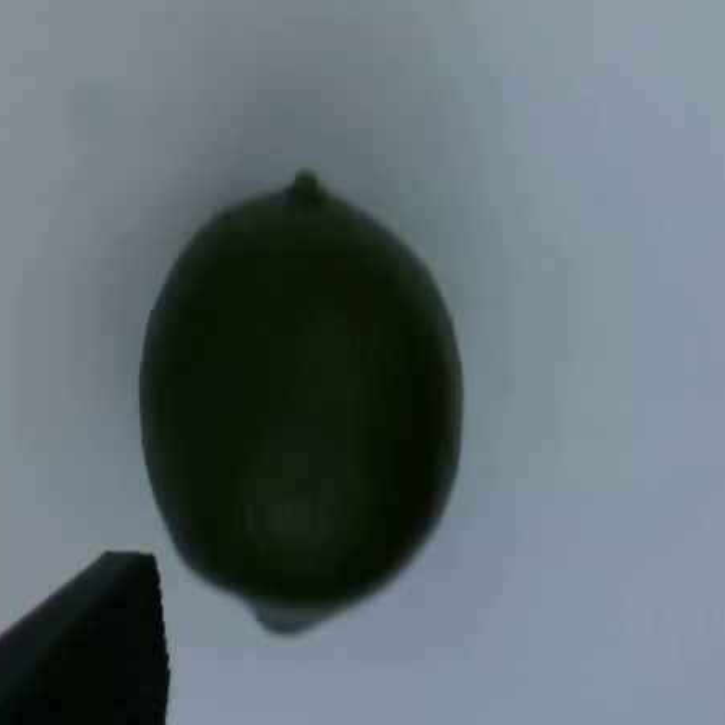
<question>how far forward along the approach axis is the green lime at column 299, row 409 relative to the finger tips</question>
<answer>35 mm.</answer>
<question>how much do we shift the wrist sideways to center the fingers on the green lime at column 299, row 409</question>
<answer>Probably 24 mm to the left.</answer>
